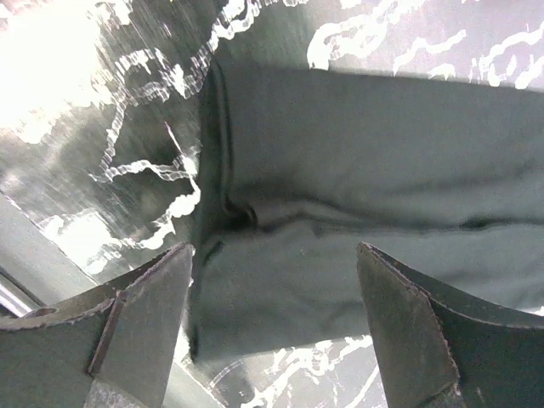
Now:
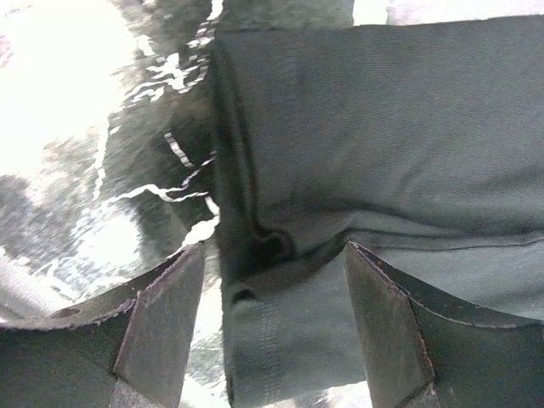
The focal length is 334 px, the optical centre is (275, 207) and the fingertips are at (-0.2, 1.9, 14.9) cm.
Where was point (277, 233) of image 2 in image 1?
[245, 211]
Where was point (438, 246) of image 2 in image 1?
[362, 231]
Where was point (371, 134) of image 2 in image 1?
[315, 145]
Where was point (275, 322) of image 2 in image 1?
[237, 286]
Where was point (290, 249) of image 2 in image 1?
[254, 224]
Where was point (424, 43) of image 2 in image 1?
[352, 86]
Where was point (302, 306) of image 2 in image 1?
[257, 273]
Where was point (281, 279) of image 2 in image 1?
[245, 248]
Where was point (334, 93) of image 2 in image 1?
[292, 112]
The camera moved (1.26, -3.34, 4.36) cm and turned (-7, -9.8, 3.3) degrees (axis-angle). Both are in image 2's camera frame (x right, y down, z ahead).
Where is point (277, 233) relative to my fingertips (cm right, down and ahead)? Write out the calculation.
In image 1: (245, 211)
Lens distortion: small
Corrected for the turn = (245, 211) rotated by (7, 9.8, -3.3) degrees = (301, 170)
Shift in y = 170 - 233 = -63 px
Pixels from centre = 170 - 207 = -37 px
Depth = (focal length * move down - pixels from centre * move ahead) / shift = (334 * (-3.34) - (-37) * 4.36) / (-63) = (-1115.56 - (-161.32)) / (-63) = -954.24 / (-63) = 15.1 cm
Right of the camera = (x - centre x) * depth / focal length = (277 - 275) * 15.1 / 334 = 0.1 cm
Down from the camera = (y - centre y) * depth / focal length = (233 - 207) * 15.1 / 334 = 1.2 cm
From the fingertips = (right, down, depth) - fingertips = (0.1, 1.2, 15.1) - (-0.2, 1.9, 14.9) = (0.3, -0.7, 0.2) cm
Between the fingers? maybe
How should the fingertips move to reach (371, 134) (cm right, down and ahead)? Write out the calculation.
In image 1: (315, 145)
Lens distortion: small
Corrected for the turn = (315, 145) rotated by (7, 9.8, -3.3) degrees = (372, 94)
Shift in y = 94 - 134 = -40 px
Pixels from centre = 94 - 207 = -113 px
Depth = (focal length * move down - pixels from centre * move ahead) / shift = (334 * (-3.34) - (-113) * 4.36) / (-40) = (-1115.56 - (-492.68)) / (-40) = -622.88 / (-40) = 15.6 cm
Right of the camera = (x - centre x) * depth / focal length = (371 - 275) * 15.6 / 334 = 4.5 cm
Down from the camera = (y - centre y) * depth / focal length = (134 - 207) * 15.6 / 334 = -3.4 cm
From the fingertips = (right, down, depth) - fingertips = (4.5, -3.4, 15.6) - (-0.2, 1.9, 14.9) = (4.7, -5.3, 0.7) cm
Between the fingers? no
